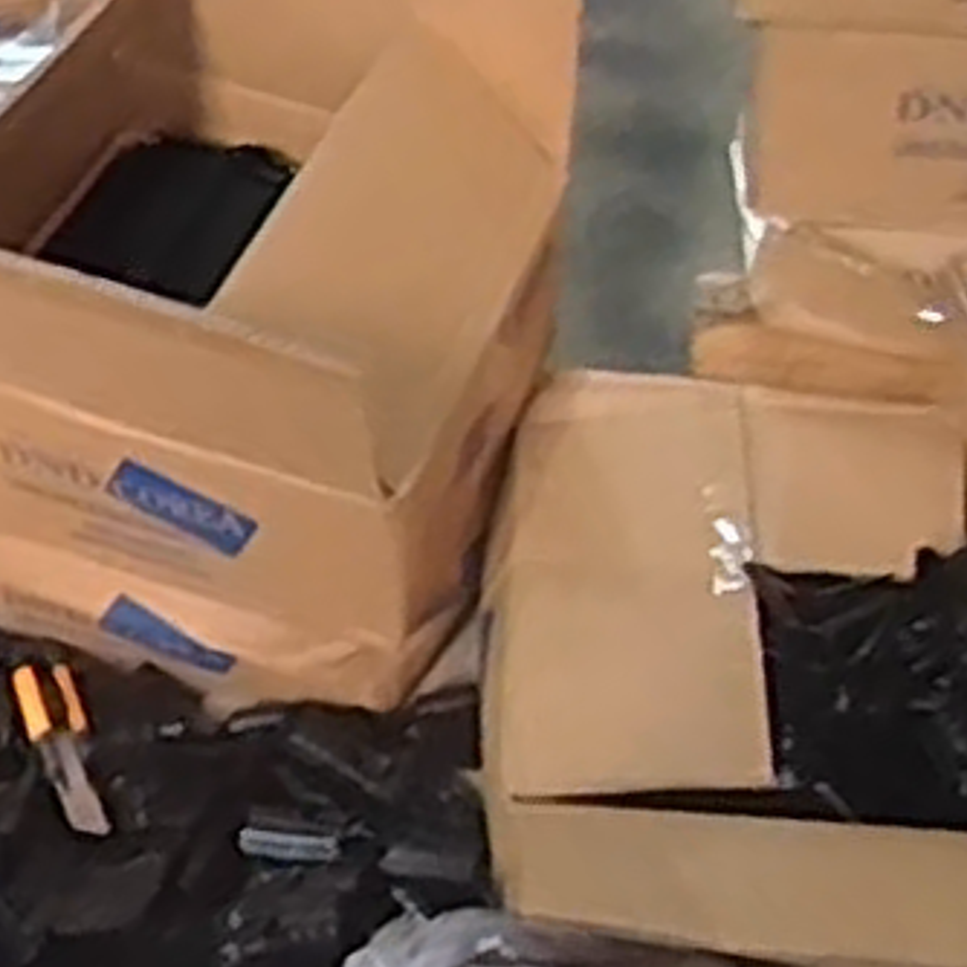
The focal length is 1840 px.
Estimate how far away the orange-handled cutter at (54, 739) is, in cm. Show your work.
Opposite edges: (35, 662), (94, 838)
Real size across the line of sight ≈ 10.4 cm
Size in pixels = √((94 − 35)² + (838 − 662)²) = 186 px
Depth = focal length × real size ÷ size in pixels = 1840 × 10.4 ÷ 186 = 102.9 cm
